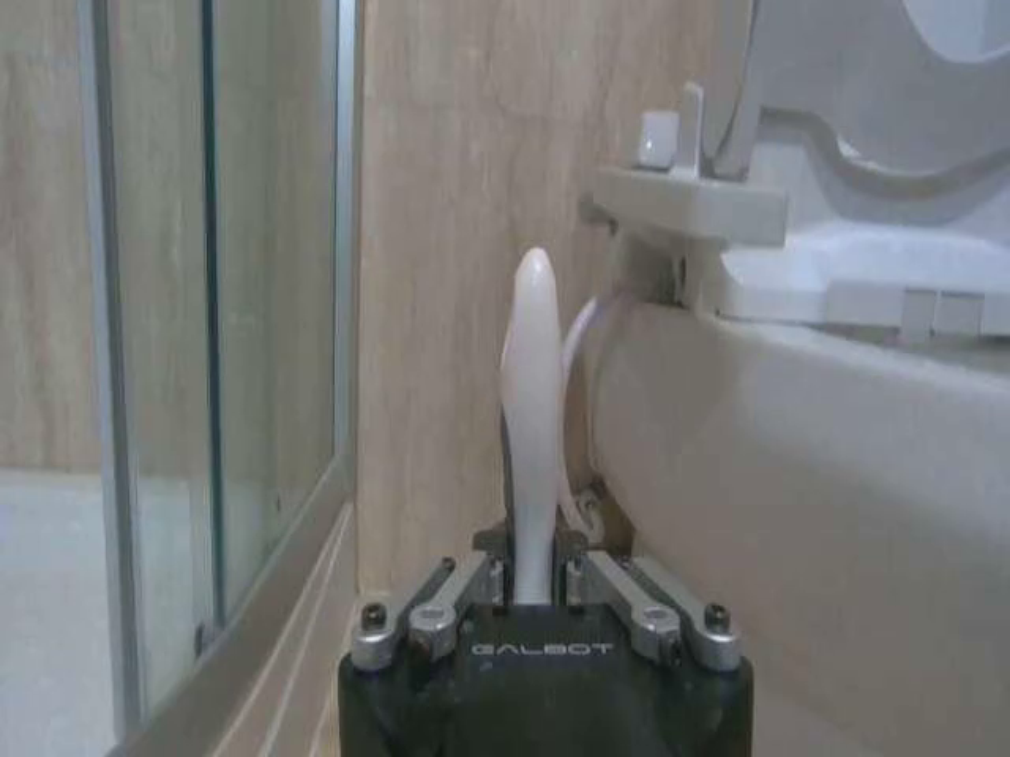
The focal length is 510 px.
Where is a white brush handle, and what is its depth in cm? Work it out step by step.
Position in the image: (534, 410)
Opposite edges: (505, 426), (559, 426)
Span in pixels = 559 - 505 = 54 px
Physical span ≈ 1.9 cm
Depth = focal length * physical span / span in pixels = 510 * 1.9 / 54 = 17.9 cm
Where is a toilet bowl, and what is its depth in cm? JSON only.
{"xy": [821, 507], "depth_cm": 32.3}
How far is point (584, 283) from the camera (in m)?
0.813
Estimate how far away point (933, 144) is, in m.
0.473
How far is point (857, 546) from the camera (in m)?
0.299
